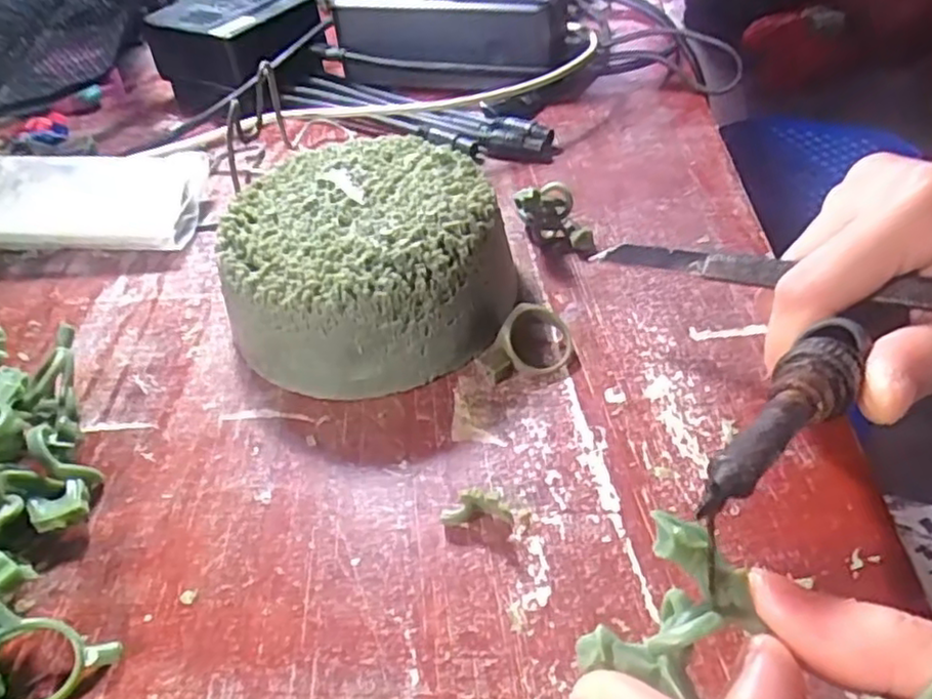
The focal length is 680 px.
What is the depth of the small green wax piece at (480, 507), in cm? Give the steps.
Edges: (440, 517), (513, 514)
True span ≈ 2.1 cm
Span in pixels = √((513 - 440)² + (517 - 514)²) = 73 px
Depth = focal length × true span / span in pixels = 680 × 2.1 / 73 = 19.6 cm
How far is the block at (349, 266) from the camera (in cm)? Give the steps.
Edges: (217, 266), (517, 268)
True span ≈ 11.2 cm
Span in pixels = √((517 - 217)² + (268 - 266)²) = 300 px
Depth = focal length × true span / span in pixels = 680 × 11.2 / 300 = 25.4 cm
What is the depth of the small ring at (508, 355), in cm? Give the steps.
Edges: (551, 309), (497, 383)
True span ≈ 3.2 cm
Span in pixels = √((551 - 497)² + (383 - 309)²) = 92 px
Depth = focal length × true span / span in pixels = 680 × 3.2 / 92 = 23.7 cm
